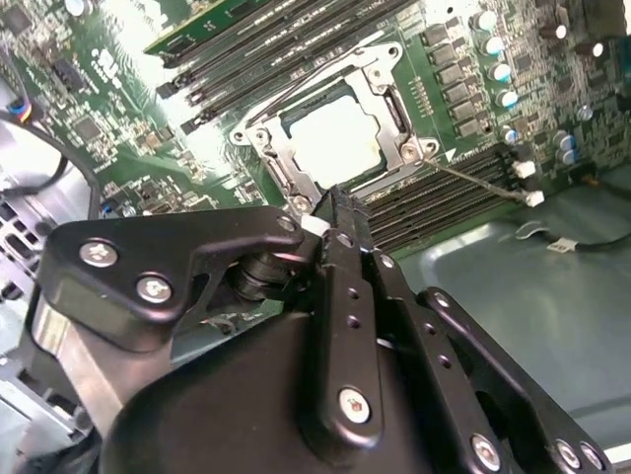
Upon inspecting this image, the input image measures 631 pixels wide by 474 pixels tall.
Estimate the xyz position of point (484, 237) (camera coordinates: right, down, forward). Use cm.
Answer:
(10.7, 0.1, 24.4)

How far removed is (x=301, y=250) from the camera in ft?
0.379

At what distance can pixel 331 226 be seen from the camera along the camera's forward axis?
0.136m

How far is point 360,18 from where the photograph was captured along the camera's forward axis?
7.51 inches

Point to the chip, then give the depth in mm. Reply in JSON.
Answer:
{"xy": [340, 138], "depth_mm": 214}

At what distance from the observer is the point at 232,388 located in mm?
62

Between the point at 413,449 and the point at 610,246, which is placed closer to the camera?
the point at 413,449

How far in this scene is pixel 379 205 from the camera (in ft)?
0.785

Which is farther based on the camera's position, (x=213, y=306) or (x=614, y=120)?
(x=614, y=120)

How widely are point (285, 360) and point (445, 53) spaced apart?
181 millimetres

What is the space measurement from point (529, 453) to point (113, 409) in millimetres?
80

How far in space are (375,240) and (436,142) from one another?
0.070 metres

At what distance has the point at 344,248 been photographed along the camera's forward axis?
11.7cm

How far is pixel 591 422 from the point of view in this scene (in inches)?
5.44

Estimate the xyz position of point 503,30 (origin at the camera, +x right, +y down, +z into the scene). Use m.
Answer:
(0.095, -0.103, 0.194)

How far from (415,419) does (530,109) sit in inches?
7.87

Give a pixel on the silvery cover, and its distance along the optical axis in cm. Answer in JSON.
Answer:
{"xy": [385, 99], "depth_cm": 20.6}

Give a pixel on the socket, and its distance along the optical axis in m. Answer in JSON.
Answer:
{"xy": [264, 148], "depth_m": 0.221}

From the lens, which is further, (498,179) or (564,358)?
(498,179)

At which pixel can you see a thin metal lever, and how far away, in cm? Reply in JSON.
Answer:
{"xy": [502, 192], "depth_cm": 23.2}

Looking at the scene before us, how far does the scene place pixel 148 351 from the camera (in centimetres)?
6.9
